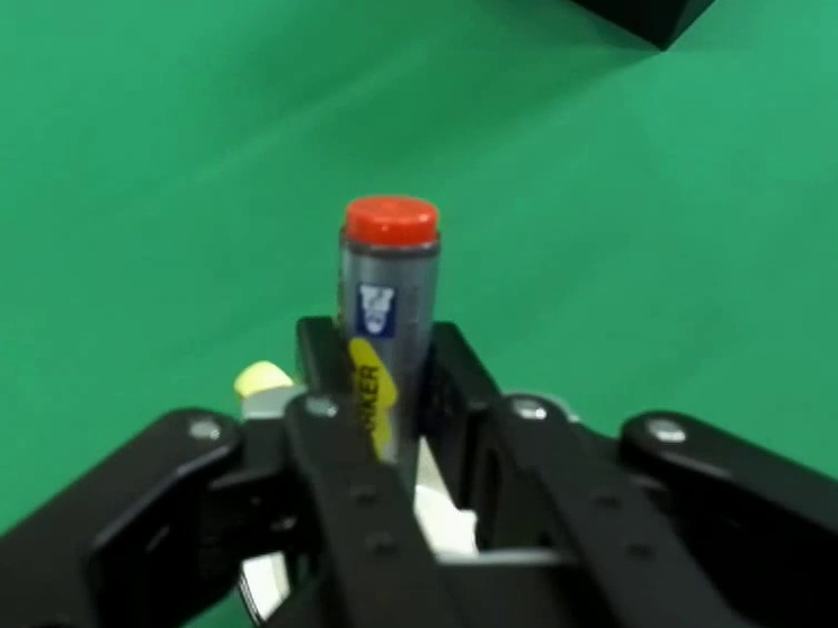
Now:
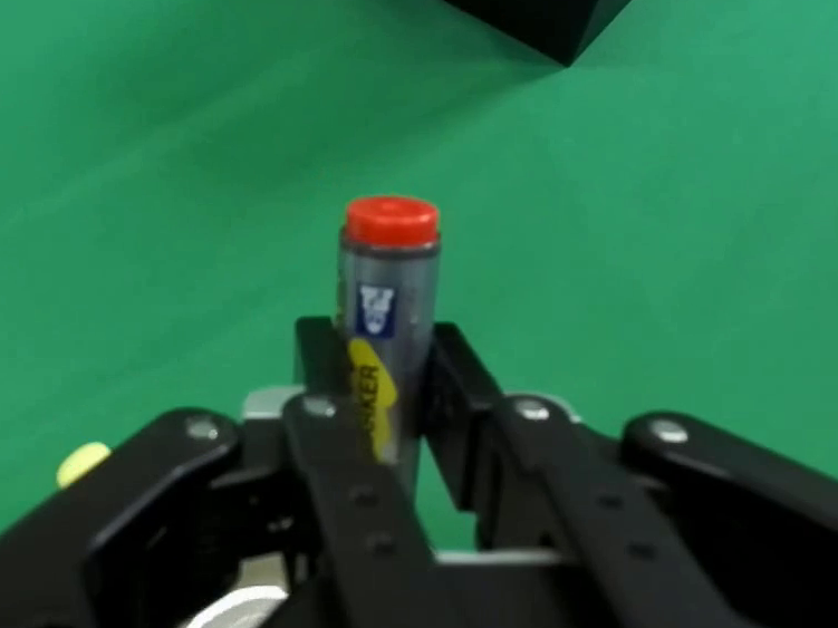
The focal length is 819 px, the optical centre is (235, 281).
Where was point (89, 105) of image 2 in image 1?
[235, 90]
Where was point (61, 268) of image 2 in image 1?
[215, 228]
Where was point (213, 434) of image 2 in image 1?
on the gripper
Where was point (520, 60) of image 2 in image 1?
[621, 45]
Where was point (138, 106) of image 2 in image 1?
[277, 91]
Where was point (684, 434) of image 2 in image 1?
on the gripper
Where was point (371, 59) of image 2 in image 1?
[482, 46]
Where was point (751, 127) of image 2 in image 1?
[836, 106]
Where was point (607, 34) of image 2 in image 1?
[704, 19]
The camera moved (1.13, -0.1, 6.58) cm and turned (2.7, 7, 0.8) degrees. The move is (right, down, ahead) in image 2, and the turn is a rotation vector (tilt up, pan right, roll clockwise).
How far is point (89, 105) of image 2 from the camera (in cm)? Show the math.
In image 1: (235, 90)
Lens distortion: small
With the camera's turn undone = (235, 90) rotated by (-2.7, -7, -0.8) degrees = (133, 130)
Disparity in x = 133 − 89 = 44 px
Pixels from centre = 133 − 235 = -102 px
Depth = (focal length × move right − pixels from centre × move ahead) / disparity = (819 × 1.13 − (-102) × 6.58) / 44 = (925.47 − (-671.16)) / 44 = 1596.63 / 44 = 36.3 cm
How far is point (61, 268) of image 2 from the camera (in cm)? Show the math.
In image 1: (215, 228)
Lens distortion: small
With the camera's turn undone = (215, 228) rotated by (-2.7, -7, -0.8) degrees = (114, 267)
Disparity in x = 114 − 61 = 53 px
Pixels from centre = 114 − 235 = -121 px
Depth = (focal length × move right − pixels from centre × move ahead) / disparity = (819 × 1.13 − (-121) × 6.58) / 53 = (925.47 − (-796.18)) / 53 = 1721.65 / 53 = 32.5 cm
